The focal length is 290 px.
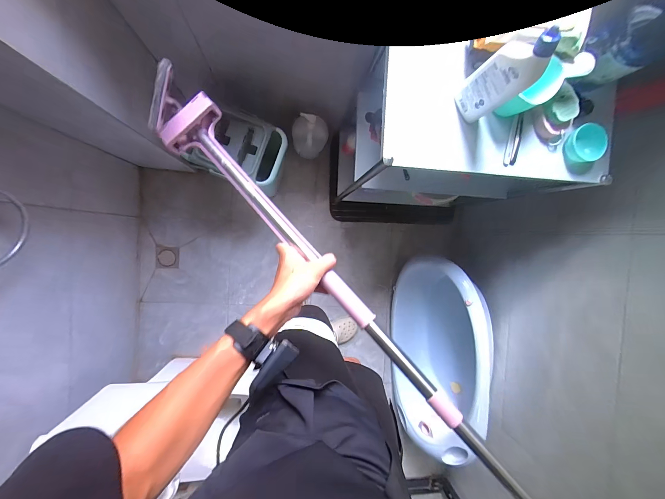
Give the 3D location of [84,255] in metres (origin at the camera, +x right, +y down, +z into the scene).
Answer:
(-0.829, 0.019, 0.965)

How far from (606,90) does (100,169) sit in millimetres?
1524

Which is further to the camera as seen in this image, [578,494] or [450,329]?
[450,329]

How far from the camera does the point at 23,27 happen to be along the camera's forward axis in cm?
51.2

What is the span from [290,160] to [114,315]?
3.215ft

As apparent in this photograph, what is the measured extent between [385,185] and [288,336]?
834mm

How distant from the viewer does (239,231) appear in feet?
4.53

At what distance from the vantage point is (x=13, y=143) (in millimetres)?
728

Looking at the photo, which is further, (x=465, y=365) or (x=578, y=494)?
(x=465, y=365)

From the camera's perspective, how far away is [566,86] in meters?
0.64

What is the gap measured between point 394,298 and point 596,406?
79.8 centimetres

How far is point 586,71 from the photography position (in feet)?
1.94

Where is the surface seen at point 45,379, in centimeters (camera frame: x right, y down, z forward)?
(-82.6, 37.2, 83.1)

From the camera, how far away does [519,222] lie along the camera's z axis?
3.604 feet

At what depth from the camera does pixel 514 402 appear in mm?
1163

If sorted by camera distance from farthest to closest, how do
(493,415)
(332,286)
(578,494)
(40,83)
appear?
(493,415)
(578,494)
(40,83)
(332,286)

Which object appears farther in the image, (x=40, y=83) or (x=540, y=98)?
(x=40, y=83)

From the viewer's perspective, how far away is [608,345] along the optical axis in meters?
0.82

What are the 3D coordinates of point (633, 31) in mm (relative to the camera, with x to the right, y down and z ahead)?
(573, -414, 551)

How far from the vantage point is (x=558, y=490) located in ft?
3.27

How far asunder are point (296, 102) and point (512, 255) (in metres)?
1.06

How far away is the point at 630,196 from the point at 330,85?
3.704ft

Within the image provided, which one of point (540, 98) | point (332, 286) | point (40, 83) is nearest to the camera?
point (332, 286)
